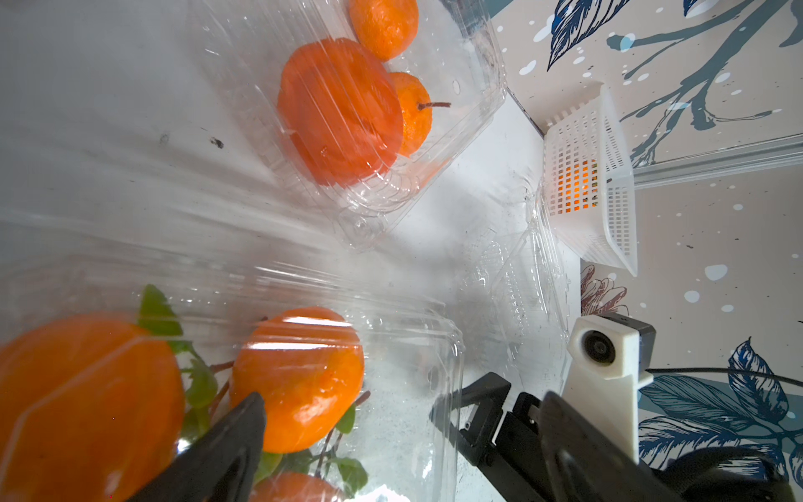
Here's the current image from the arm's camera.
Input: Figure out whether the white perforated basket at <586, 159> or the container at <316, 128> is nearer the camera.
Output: Looks like the container.
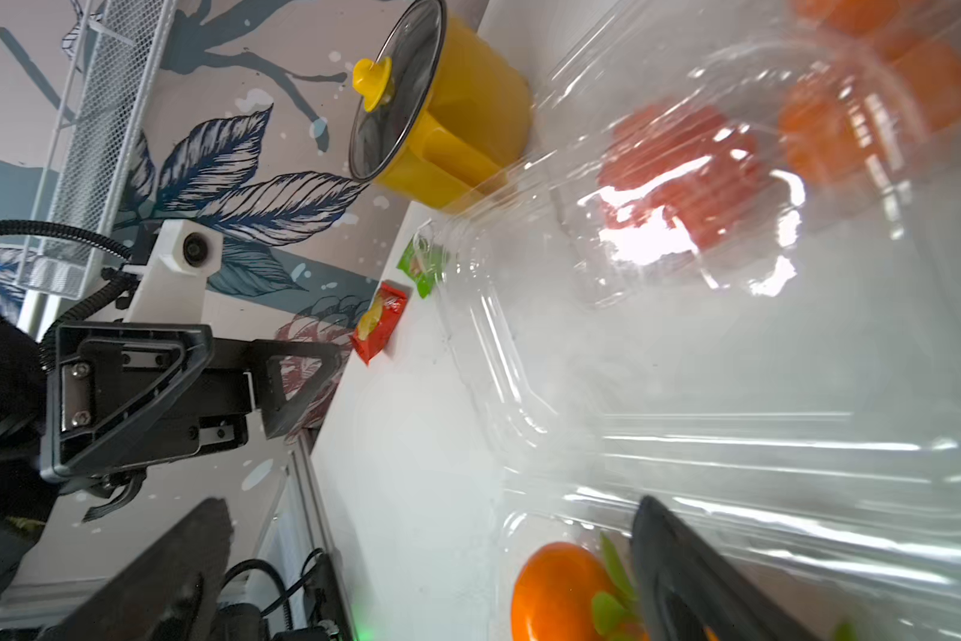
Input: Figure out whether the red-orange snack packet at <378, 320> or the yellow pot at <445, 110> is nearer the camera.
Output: Looks like the yellow pot.
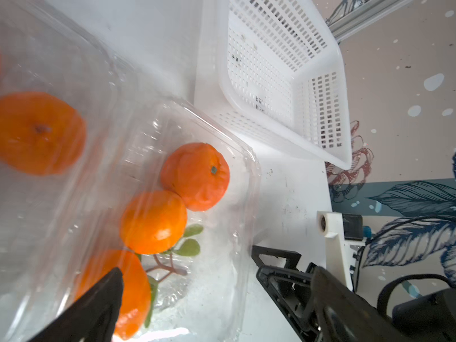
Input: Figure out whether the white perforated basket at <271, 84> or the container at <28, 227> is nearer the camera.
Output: Looks like the container.
